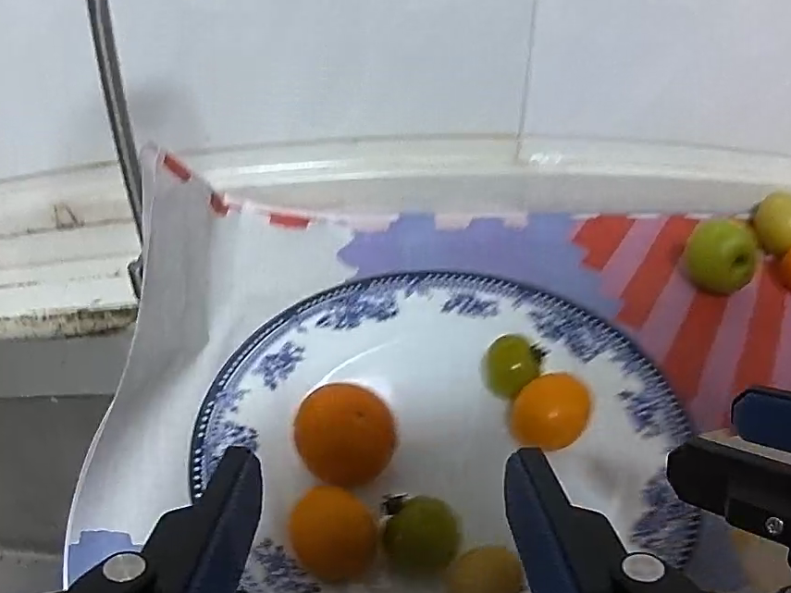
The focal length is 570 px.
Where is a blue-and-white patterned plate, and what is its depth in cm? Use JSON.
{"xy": [413, 335], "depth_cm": 28.7}
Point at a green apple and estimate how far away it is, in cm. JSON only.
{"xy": [721, 256], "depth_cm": 30.4}
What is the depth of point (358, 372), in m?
0.269
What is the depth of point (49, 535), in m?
0.363
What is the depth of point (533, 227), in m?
0.365
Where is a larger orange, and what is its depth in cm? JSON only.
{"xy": [340, 427], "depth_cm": 20.6}
